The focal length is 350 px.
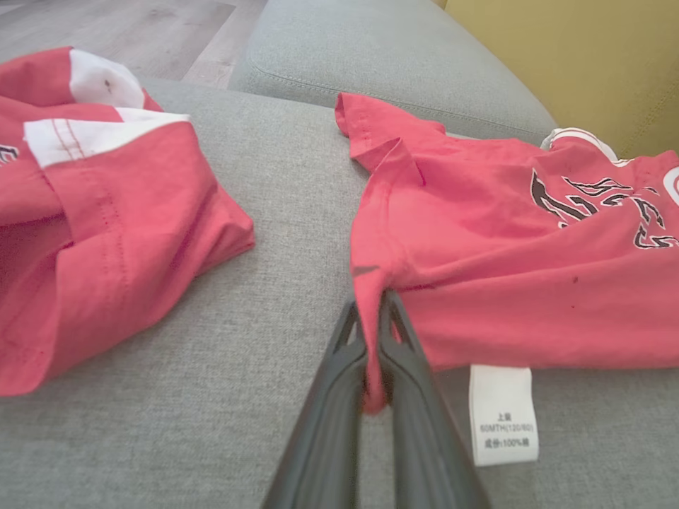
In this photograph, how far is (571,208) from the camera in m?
0.245

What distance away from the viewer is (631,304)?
0.164 m

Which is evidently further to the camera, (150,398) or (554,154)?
(554,154)

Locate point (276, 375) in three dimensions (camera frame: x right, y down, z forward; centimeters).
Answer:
(-2.5, 4.8, 13.7)

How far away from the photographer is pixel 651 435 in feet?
0.459

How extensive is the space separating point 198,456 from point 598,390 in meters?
0.176

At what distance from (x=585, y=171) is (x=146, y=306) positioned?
36.6cm

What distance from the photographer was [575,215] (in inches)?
9.33

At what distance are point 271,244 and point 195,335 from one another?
0.060 m

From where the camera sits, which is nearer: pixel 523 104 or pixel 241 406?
pixel 241 406

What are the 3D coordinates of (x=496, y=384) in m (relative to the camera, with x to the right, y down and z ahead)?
(0.059, 0.049, 0.123)

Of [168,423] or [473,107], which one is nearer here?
[168,423]

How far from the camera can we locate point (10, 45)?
3.769 ft

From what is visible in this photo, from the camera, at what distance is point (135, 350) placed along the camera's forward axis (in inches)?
5.37

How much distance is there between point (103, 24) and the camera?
141.1 centimetres

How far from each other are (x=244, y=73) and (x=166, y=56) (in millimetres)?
1022

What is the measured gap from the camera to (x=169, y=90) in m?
0.311
